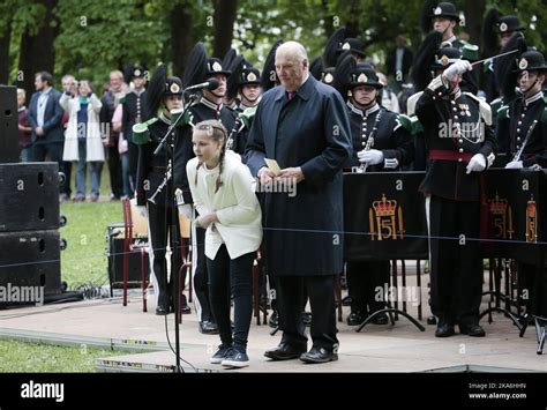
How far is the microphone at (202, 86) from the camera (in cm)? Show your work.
Edges: (184, 88), (219, 84)
Physical size across the view ≈ 33.1 cm
Size in the image = √((219 − 184)² + (88 − 84)²) = 35 px
Focal length ≈ 1530 px
Distance from the camera = focal length × physical size / size in the image = 1530 × 33.1 / 35 = 1446.9 cm
